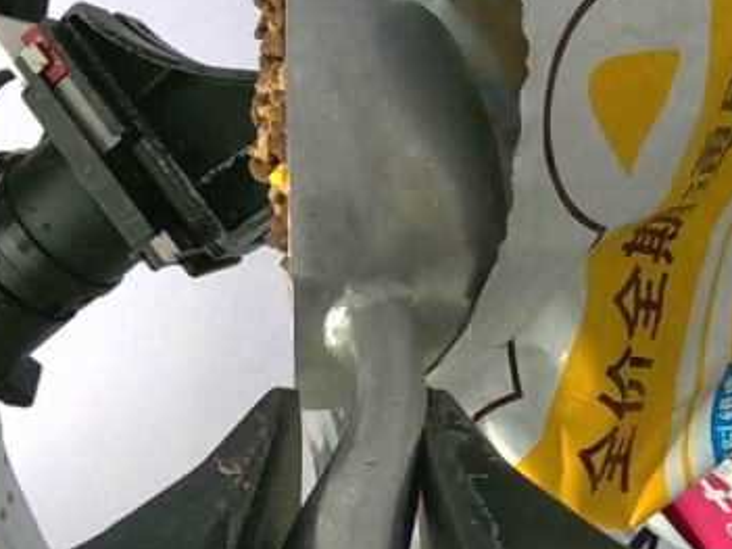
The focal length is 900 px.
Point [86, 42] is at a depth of 31 cm.
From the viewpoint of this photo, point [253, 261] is 78 cm away.
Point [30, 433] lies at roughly 78 cm from the camera.
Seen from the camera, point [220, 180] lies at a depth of 32 cm.
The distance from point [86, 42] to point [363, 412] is 23 cm.
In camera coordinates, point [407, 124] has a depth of 15 cm.
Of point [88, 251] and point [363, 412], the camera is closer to point [363, 412].
